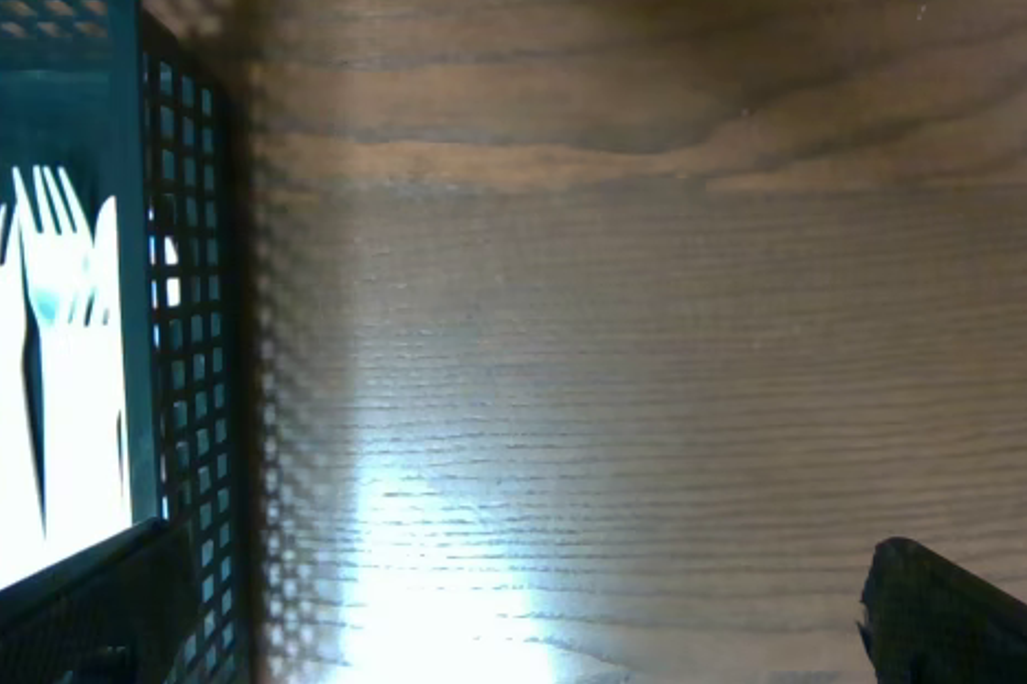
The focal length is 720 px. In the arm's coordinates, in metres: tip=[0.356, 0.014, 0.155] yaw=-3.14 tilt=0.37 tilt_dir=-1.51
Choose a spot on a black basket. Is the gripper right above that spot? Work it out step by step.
Black basket: at (5, 64)
Going straight down, the gripper lands at: (535, 395)
Gap right in the image ≈ -0.187 m
Gap up in the image ≈ 0.116 m
Image right, in the arm's axes = (cos(yaw), sin(yaw)) = (cos(-3.14), sin(-3.14)) = (-1.000, -0.002)
Image up, in the arm's axes = (-sin(yaw), cos(yaw)) = (0.002, -1.000)
Move = gap right × image right + gap up × image up = -0.187 × (-1.000, -0.002) + 0.116 × (0.002, -1.000) = (0.187, -0.116) m
New position = tip + move = (0.356, 0.014) + (0.187, -0.116) = (0.543, -0.102) m
Distance to move = √(0.187² + (-0.116)²) = 0.220 m
Lined up (within 0.02 m)? 0.220 ≥ 0.02, so no
